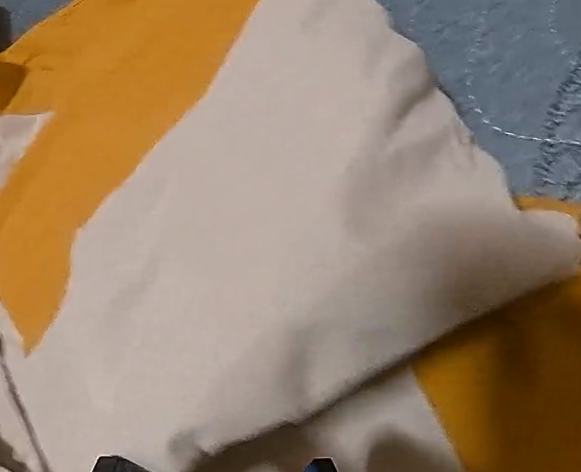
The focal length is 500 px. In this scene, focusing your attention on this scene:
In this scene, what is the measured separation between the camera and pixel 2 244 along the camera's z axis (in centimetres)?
23.2

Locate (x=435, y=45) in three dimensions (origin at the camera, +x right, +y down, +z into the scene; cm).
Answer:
(6.4, -8.4, 20.2)

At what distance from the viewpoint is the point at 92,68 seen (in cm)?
26.3

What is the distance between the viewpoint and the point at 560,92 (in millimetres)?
175

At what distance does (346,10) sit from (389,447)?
0.495 ft

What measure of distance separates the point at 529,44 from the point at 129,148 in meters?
0.180

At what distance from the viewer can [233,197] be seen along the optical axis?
0.528ft

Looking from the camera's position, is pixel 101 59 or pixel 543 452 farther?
pixel 101 59

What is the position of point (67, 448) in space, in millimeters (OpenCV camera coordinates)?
(-95, 89, 186)

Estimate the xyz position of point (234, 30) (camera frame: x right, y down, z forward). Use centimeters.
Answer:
(-2.3, -9.9, 22.5)

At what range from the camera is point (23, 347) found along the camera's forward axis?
21.4cm

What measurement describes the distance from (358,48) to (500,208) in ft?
0.229

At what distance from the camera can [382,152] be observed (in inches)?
5.63

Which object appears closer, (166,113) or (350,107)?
(350,107)

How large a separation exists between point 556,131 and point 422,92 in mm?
62

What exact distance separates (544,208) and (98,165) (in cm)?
18.7

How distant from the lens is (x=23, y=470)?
0.194 meters

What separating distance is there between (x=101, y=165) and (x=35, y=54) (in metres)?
0.149

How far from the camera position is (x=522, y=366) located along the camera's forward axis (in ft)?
0.475

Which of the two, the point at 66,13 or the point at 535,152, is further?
the point at 66,13

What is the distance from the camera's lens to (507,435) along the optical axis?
140mm

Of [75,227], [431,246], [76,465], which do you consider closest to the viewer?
[431,246]

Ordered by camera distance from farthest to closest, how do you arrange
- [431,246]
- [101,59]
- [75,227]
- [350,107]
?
[101,59] → [75,227] → [350,107] → [431,246]
